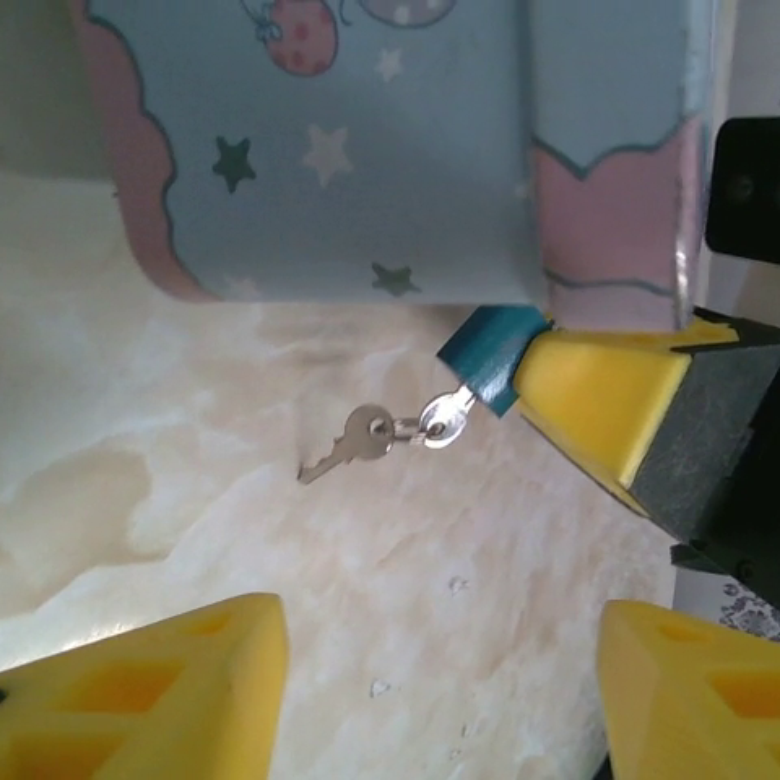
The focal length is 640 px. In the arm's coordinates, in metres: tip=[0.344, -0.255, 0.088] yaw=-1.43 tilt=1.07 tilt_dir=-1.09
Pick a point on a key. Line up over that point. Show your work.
Key: pixel (368, 439)
Going straight down, the gripper lands at: (135, 531)
Error right in the image: about 0.071 m
Error up in the image: about 0.006 m
Image right, in the arm's axes = (cos(yaw), sin(yaw)) = (cos(-1.43), sin(-1.43)) = (0.140, -0.990)
Image up, in the arm's axes = (-sin(yaw), cos(yaw)) = (0.990, 0.140)
Move = error right * image right + error up * image up = 0.071 * (0.140, -0.990) + 0.006 * (0.990, 0.140) = (0.016, -0.069) m
Goal = tip + move = (0.344, -0.255) + (0.016, -0.069) = (0.360, -0.324) m
Length of the move = sqrt(0.016^2 + (-0.069)^2) = 0.071 m
Lined up already (within 0.02 m)? 0.071 >= 0.02, so no
